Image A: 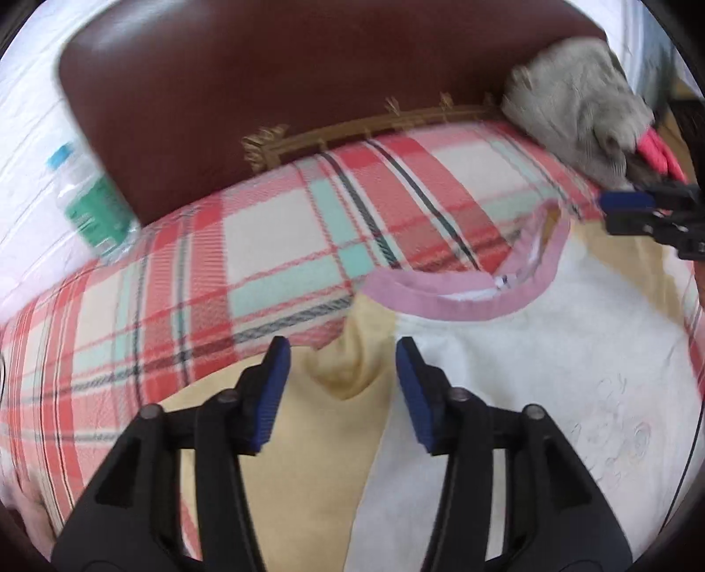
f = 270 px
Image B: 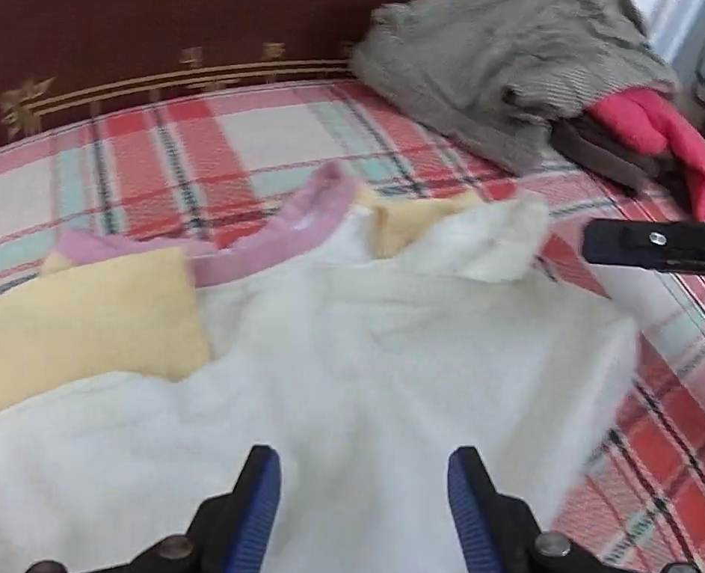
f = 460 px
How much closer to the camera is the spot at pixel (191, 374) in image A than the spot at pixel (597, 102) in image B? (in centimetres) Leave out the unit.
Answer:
18.9
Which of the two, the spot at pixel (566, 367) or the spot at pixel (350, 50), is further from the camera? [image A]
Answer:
spot at pixel (350, 50)
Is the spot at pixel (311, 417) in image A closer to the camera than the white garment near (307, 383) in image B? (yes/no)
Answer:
Yes.
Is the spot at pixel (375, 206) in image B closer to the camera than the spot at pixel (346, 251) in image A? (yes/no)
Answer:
No.
